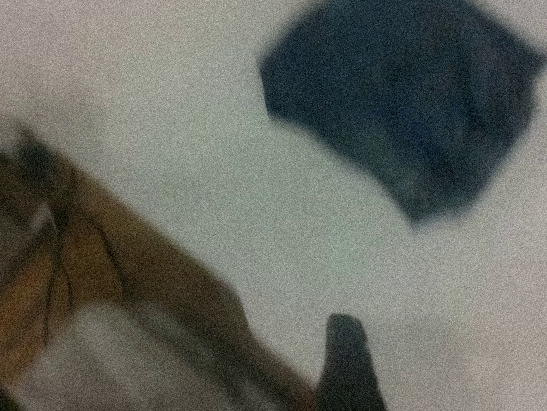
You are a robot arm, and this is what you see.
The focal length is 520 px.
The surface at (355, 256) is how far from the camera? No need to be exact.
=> ~51 cm
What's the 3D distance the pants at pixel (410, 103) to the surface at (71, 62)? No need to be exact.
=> ~38 cm
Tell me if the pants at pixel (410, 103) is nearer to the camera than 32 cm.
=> no
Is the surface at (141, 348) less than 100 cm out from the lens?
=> yes
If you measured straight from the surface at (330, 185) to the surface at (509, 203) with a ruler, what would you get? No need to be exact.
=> ~17 cm
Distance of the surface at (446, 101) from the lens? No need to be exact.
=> ~51 cm
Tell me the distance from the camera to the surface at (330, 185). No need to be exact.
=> ~53 cm
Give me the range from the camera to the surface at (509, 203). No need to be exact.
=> ~50 cm
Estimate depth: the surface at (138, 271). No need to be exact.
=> ~54 cm
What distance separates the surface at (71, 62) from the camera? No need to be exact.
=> ~60 cm
